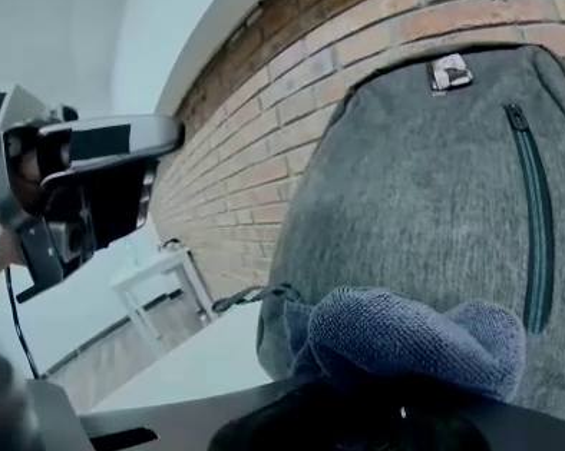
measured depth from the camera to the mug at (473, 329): can't see any mug
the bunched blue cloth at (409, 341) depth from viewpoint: 6.1 cm
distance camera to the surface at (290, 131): 50.6 cm
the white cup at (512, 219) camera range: not in frame
